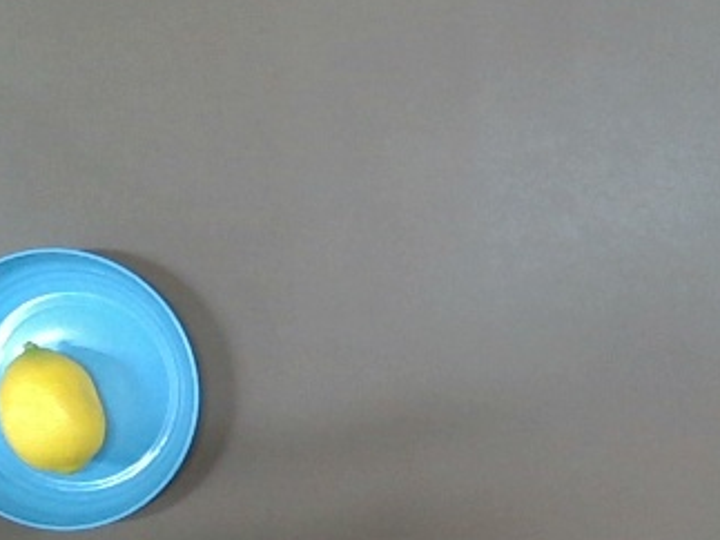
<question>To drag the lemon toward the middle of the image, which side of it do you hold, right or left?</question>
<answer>right</answer>
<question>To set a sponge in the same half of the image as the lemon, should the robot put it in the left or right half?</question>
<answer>left</answer>
